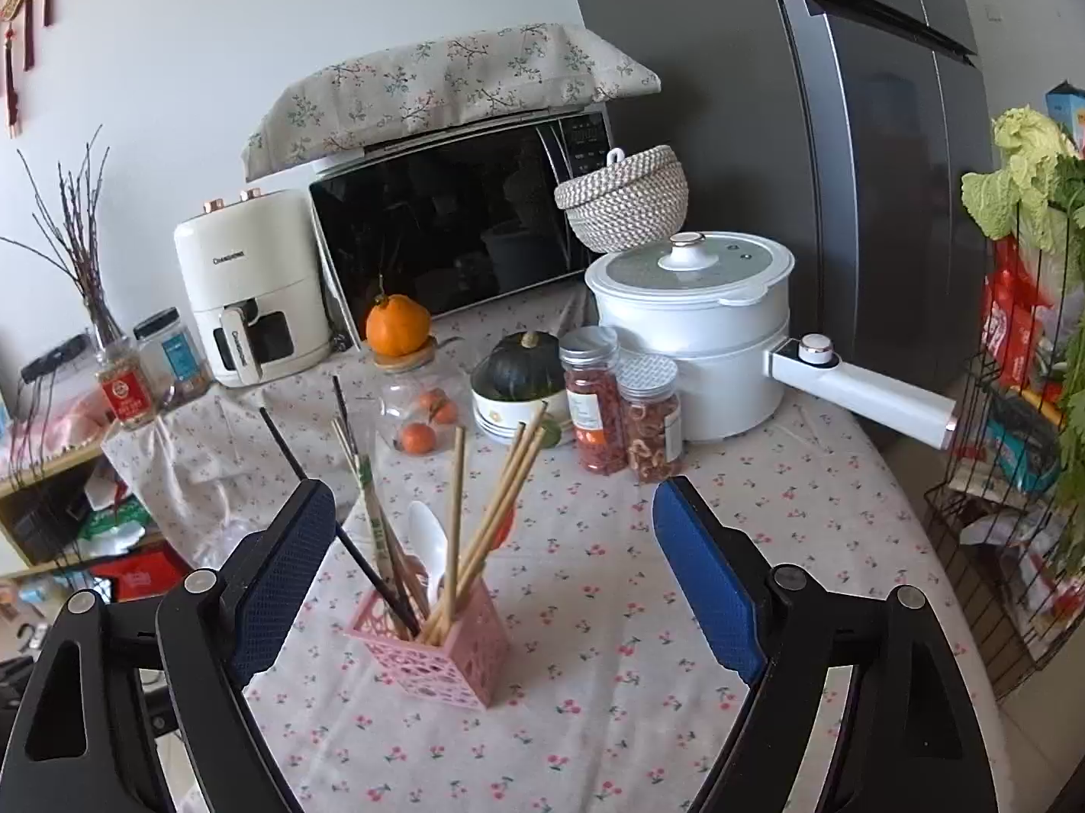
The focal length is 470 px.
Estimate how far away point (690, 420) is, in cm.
44.5
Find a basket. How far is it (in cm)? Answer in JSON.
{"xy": [635, 201], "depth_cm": 49.1}
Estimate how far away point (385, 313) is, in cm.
53.4
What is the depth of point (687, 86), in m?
0.645
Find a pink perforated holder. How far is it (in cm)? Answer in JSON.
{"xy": [456, 673], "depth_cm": 24.3}
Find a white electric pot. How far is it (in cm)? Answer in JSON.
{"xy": [706, 301], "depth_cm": 37.9}
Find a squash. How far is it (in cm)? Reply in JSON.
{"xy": [397, 322], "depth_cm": 53.3}
